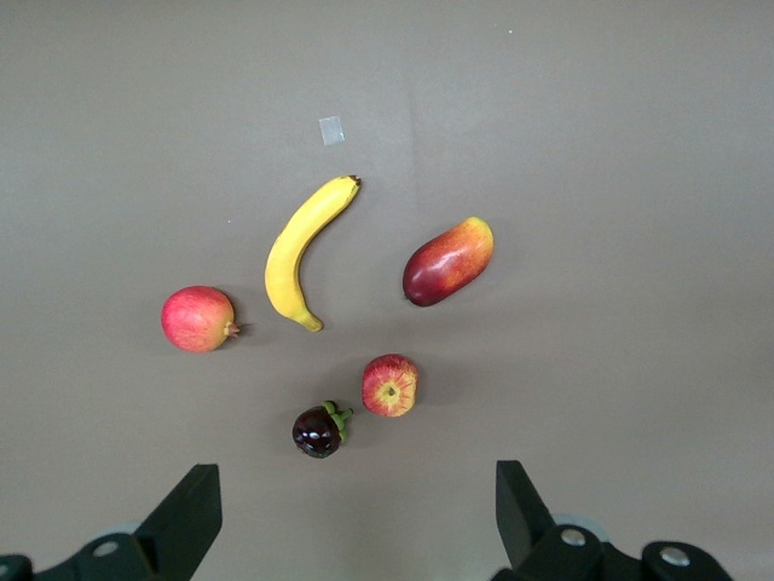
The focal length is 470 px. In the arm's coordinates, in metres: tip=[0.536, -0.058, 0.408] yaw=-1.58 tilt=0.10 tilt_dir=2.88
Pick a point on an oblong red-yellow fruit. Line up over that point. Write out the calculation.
Oblong red-yellow fruit: pixel (448, 263)
Spot straight below the gripper: (390, 284)
Offset right in the picture ≈ 0.064 m
Offset up in the picture ≈ 0.031 m
Picture right, in the arm's axes = (cos(yaw), sin(yaw)) = (cos(-1.58), sin(-1.58)) = (-0.009, -1.000)
Picture up, in the arm's axes = (-sin(yaw), cos(yaw)) = (1.000, -0.009)
Move = offset right * picture right + offset up * picture up = 0.064 * (-0.009, -1.000) + 0.031 * (1.000, -0.009) = (0.030, -0.064) m
New position = tip + move = (0.536, -0.058) + (0.030, -0.064) = (0.566, -0.122) m
Length of the move = sqrt(0.030^2 + (-0.064)^2) = 0.071 m
Lined up already (within 0.02 m)? 0.071 >= 0.02, so no
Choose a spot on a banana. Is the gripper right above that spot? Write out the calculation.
Banana: pixel (334, 196)
Spot straight below the gripper: (390, 284)
Offset right in the picture ≈ -0.060 m
Offset up in the picture ≈ 0.104 m
Picture right, in the arm's axes = (cos(yaw), sin(yaw)) = (cos(-1.58), sin(-1.58)) = (-0.009, -1.000)
Picture up, in the arm's axes = (-sin(yaw), cos(yaw)) = (1.000, -0.009)
Move = offset right * picture right + offset up * picture up = -0.060 * (-0.009, -1.000) + 0.104 * (1.000, -0.009) = (0.105, 0.059) m
New position = tip + move = (0.536, -0.058) + (0.105, 0.059) = (0.641, 0.001) m
Length of the move = sqrt(0.105^2 + 0.059^2) = 0.120 m
Lined up (within 0.02 m)? 0.120 >= 0.02, so no
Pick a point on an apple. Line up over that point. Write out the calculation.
Apple: pixel (391, 375)
Spot straight below the gripper: (390, 284)
Offset right in the picture ≈ 0.000 m
Offset up in the picture ≈ -0.094 m
Picture right, in the arm's axes = (cos(yaw), sin(yaw)) = (cos(-1.58), sin(-1.58)) = (-0.009, -1.000)
Picture up, in the arm's axes = (-sin(yaw), cos(yaw)) = (1.000, -0.009)
Move = offset right * picture right + offset up * picture up = 0.000 * (-0.009, -1.000) + (-0.094) * (1.000, -0.009) = (-0.094, 0.001) m
New position = tip + move = (0.536, -0.058) + (-0.094, 0.001) = (0.442, -0.057) m
Length of the move = sqrt((-0.094)^2 + 0.001^2) = 0.094 m
Lined up already (within 0.02 m)? 0.094 >= 0.02, so no
